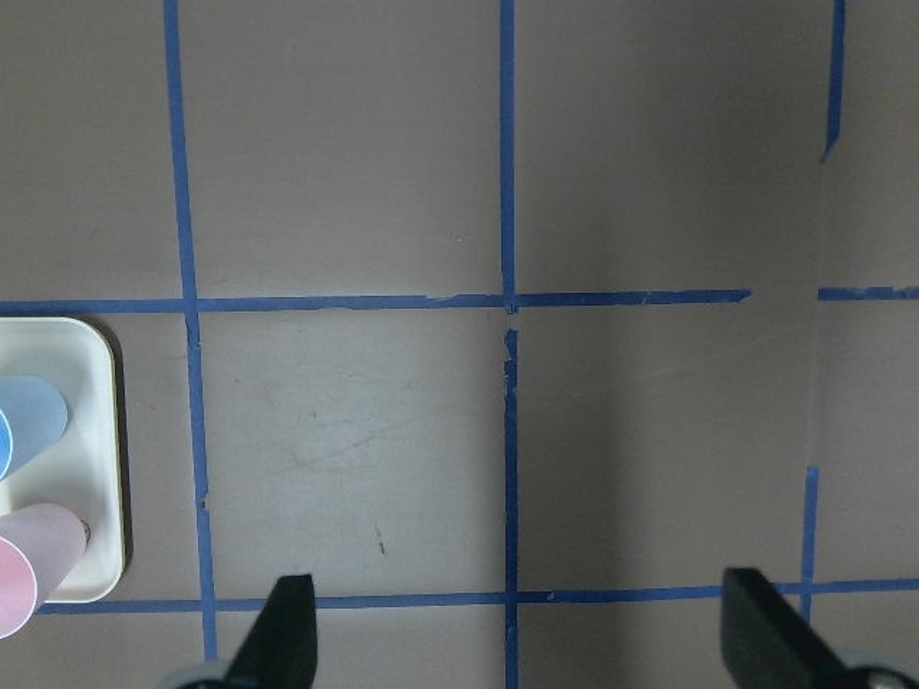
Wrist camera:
<question>What's the distance between the gripper's fingertips and the IKEA cup at (33,408)?</question>
<answer>43.3 centimetres</answer>
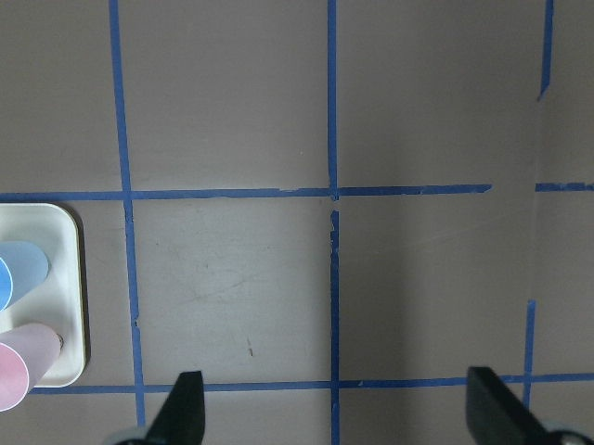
<question>What's the distance between the gripper's fingertips and the IKEA cup at (23,261)?</question>
<answer>42.5 centimetres</answer>
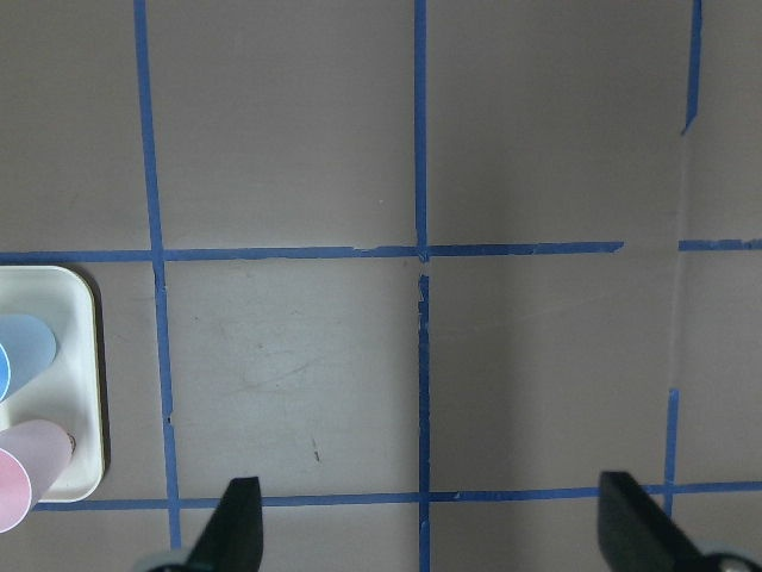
<question>What's the distance between the gripper's fingertips and the IKEA cup at (36,447)?</question>
<answer>44.0 centimetres</answer>
